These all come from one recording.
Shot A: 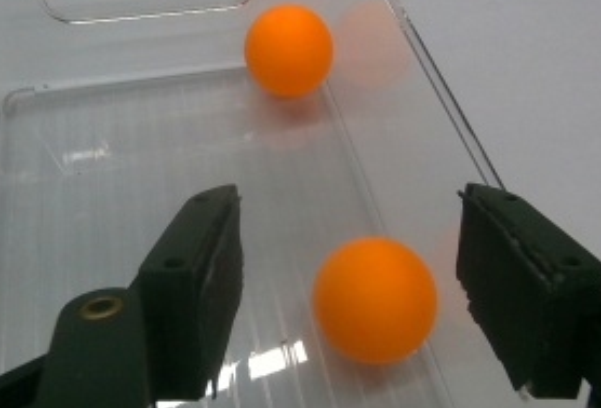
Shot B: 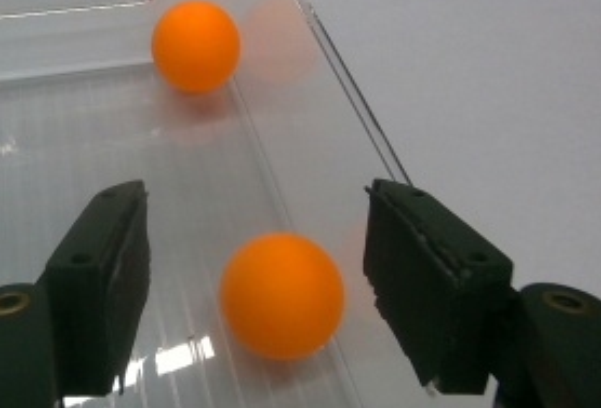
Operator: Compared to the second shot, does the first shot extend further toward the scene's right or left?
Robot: left
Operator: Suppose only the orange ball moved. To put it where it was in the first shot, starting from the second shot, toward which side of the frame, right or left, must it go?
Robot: right
